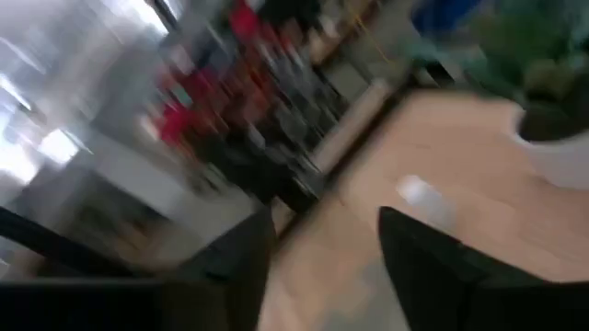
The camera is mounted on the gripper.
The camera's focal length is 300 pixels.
Prompt: Camera distance of the spot at pixel <540, 23>?
Response: 246mm

Prompt: How far from the camera would you say the spot at pixel <563, 261> is?
Response: 285mm

Prompt: Let me know the depth of the spot at pixel <339, 252>.
Response: 548mm

Prompt: Now find how far the spot at pixel <563, 261> is from the spot at pixel <414, 119>.
Response: 379mm

